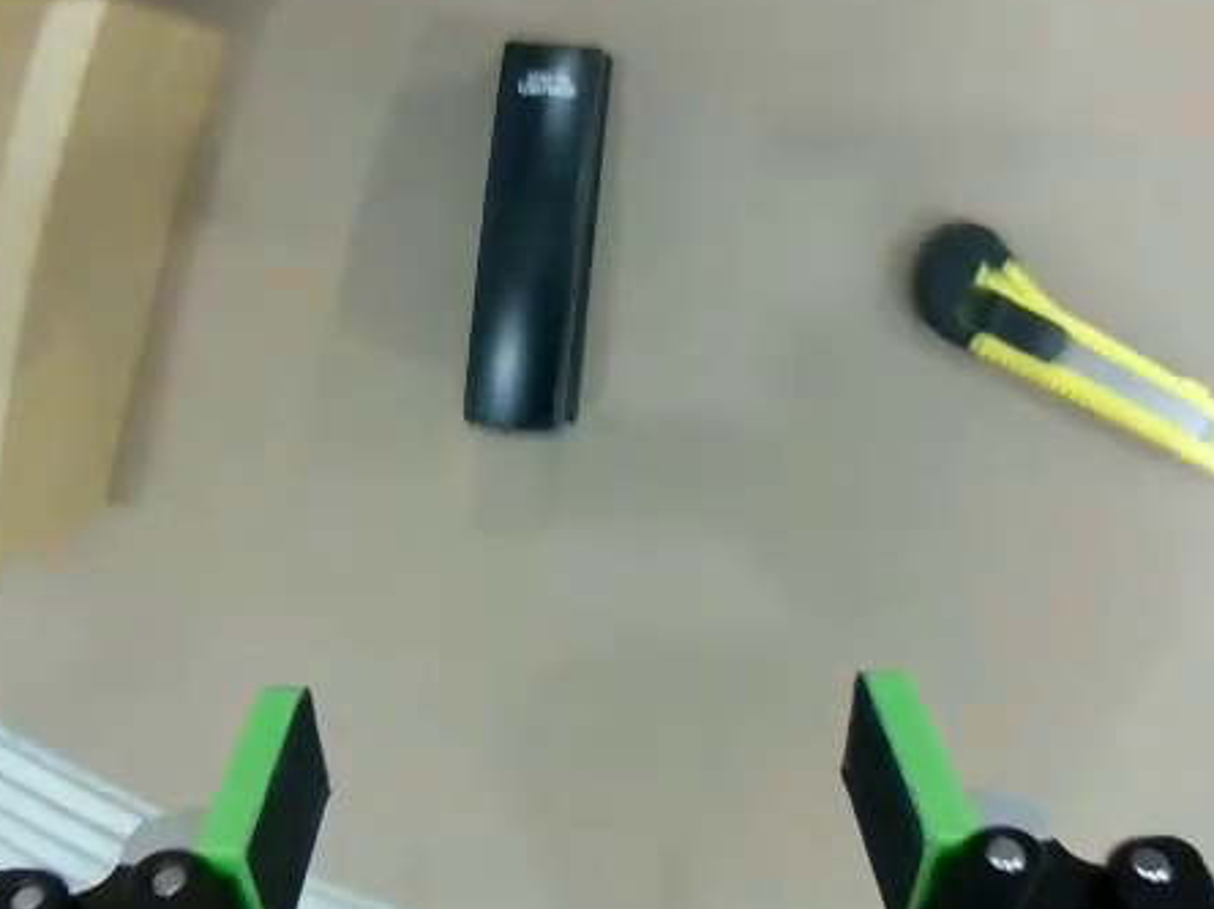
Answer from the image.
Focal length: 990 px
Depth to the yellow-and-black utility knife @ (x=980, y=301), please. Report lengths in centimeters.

29.6 centimeters

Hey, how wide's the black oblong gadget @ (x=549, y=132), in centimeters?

3.3 centimeters

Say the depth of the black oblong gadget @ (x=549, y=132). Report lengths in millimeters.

269 millimeters

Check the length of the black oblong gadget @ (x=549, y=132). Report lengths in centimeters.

10.9 centimeters

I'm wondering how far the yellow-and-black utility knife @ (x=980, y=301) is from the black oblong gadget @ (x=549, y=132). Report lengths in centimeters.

14.6 centimeters

